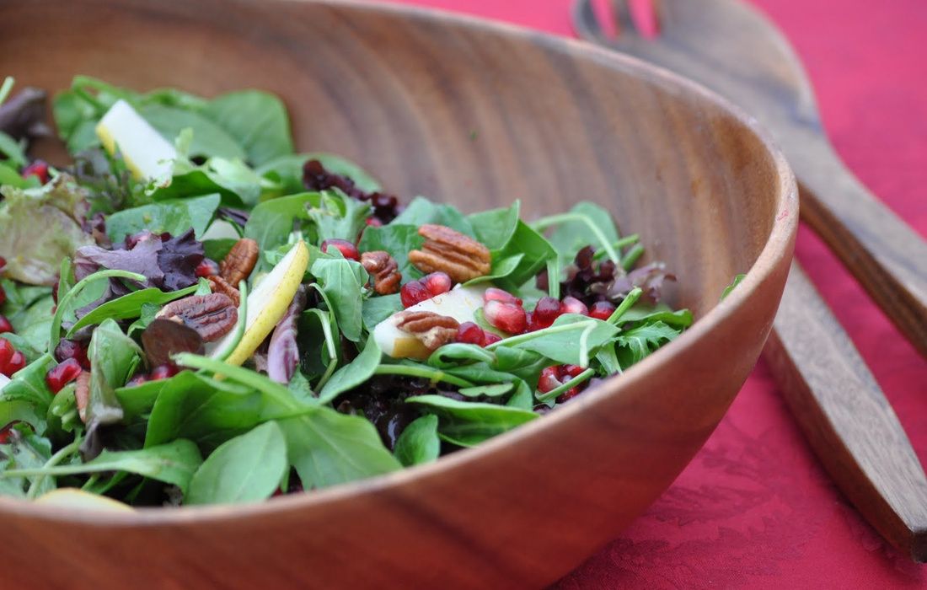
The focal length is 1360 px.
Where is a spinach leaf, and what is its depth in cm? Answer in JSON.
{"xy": [471, 418], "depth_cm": 43.4}
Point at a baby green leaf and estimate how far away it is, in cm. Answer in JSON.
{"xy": [241, 469], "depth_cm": 40.8}
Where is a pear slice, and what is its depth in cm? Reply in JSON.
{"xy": [266, 305], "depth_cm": 45.7}
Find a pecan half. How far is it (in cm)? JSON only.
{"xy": [451, 254], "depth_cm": 51.8}
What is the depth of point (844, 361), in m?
0.551
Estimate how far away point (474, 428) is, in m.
0.435
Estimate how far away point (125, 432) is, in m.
0.444
